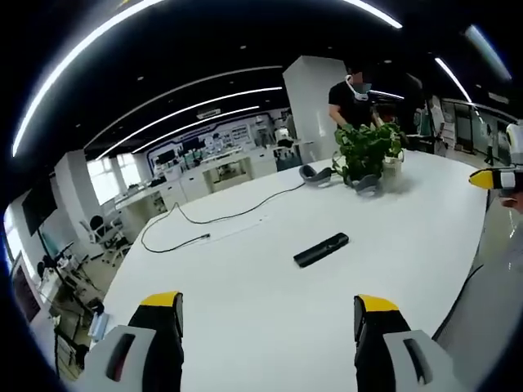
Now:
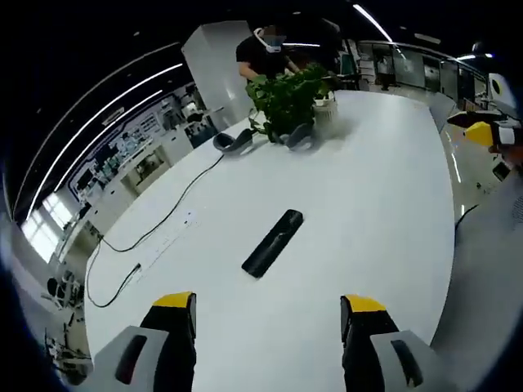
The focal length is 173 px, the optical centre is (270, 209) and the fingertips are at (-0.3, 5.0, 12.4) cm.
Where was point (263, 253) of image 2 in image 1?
[312, 254]
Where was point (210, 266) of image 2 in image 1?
[269, 252]
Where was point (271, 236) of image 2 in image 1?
[322, 245]
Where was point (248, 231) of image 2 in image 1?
[306, 238]
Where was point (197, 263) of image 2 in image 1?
[259, 247]
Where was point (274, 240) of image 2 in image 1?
[322, 248]
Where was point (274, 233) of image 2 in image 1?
[324, 244]
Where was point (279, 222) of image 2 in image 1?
[331, 238]
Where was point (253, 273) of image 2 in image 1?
[301, 263]
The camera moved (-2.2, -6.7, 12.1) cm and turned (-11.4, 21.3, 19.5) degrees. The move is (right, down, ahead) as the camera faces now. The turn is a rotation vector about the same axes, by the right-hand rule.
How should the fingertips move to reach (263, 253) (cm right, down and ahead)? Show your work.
In image 1: (312, 254)
Lens distortion: small
Corrected for the turn = (312, 254) rotated by (11.4, -21.3, -19.5) degrees = (254, 213)
Disparity in y = 213 − 253 = -40 px
Pixels from centre = 213 − 209 = 4 px
Depth = (focal length × move down − pixels from centre × move ahead) ÷ disparity = (173 × (-6.7) − 4 × 12.1) ÷ (-40) = (-1159.1 − 48.4) ÷ (-40) = -1207.5 ÷ (-40) = 30.2 cm
Right of the camera ≈ -1.3 cm
Down from the camera ≈ 7.9 cm
Offset = (right, down, depth) − fingertips = (-1.3, 7.9, 30.2) − (-0.3, 5.0, 12.4) = (-1.0, 2.9, 17.8) cm
Would closing now pinch that exact spot? no
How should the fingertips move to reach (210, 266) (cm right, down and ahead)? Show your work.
In image 1: (269, 252)
Lens distortion: too large to triangulate
Estimated depth ≈ 32.0 cm
Right of the camera ≈ -12.0 cm
Down from the camera ≈ 11.4 cm
Offset = (right, down, depth) − fingertips = (-12.0, 11.4, 32.0) − (-0.3, 5.0, 12.4) = (-11.7, 6.4, 19.6) cm
Would closing now pinch that exact spot? no
